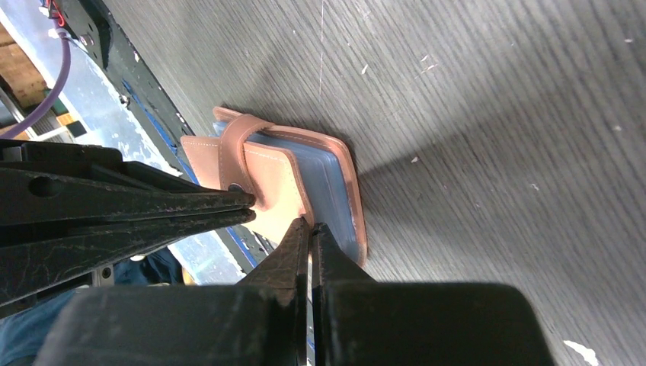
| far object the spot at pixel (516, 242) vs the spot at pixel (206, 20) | The spot at pixel (206, 20) |
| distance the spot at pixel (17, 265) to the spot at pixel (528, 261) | 17.1 cm |
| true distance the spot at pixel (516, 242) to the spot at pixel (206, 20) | 16.0 cm |
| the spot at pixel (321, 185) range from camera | 13.1 cm |
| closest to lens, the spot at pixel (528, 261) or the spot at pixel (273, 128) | The spot at pixel (528, 261) |
